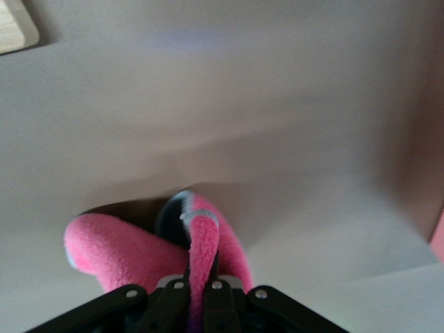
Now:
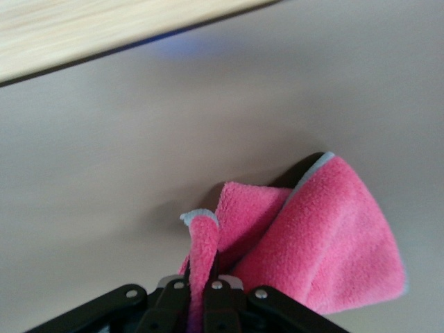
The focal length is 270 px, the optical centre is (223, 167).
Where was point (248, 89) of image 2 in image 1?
[19, 121]
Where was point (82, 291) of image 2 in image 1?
out of view
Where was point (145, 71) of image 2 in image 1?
out of view
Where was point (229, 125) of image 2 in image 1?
[13, 148]
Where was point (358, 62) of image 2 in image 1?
[121, 103]
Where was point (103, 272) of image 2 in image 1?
out of view
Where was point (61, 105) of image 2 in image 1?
out of view
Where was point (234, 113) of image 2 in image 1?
[13, 139]
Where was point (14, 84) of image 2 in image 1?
out of view
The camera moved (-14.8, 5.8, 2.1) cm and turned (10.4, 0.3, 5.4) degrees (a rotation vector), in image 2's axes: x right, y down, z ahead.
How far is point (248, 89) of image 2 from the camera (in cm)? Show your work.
In image 1: (19, 121)
Lens distortion: small
With the camera's turn undone = (19, 121) rotated by (-10.4, -0.3, -5.4) degrees = (17, 190)
Shift in x = 17 − 248 = -231 px
Pixels from centre = 17 − 223 = -206 px
Depth = (focal length × move right − pixels from centre × move ahead) ÷ shift = (270 × (-14.8) − (-206) × 2.1) ÷ (-231) = (-3996 − (-432.6)) ÷ (-231) = -3563.4 ÷ (-231) = 15.4 cm
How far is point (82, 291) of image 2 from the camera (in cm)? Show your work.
In image 1: out of view, so can't triangulate
Depth by eye ≈ 18.9 cm
